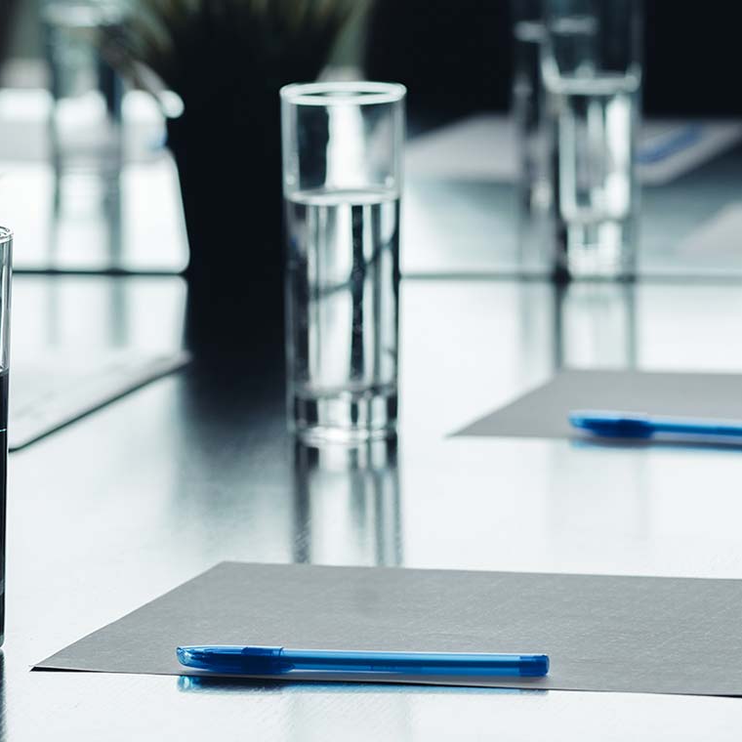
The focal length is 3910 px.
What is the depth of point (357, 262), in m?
1.785
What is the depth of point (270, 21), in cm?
226.1
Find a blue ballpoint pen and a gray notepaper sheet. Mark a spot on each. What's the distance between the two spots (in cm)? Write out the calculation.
Blue ballpoint pen: pixel (358, 660), depth ≈ 137.7 cm
Gray notepaper sheet: pixel (493, 623), depth ≈ 142.9 cm
Offset across the image ≈ 5.4 cm
Depth offset = 142.9 - 137.7 = 5.2 cm
Total distance = √(offset across the image² + depth offset²) = √(5.4² + 5.2²) = 7.5 cm
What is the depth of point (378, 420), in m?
1.779
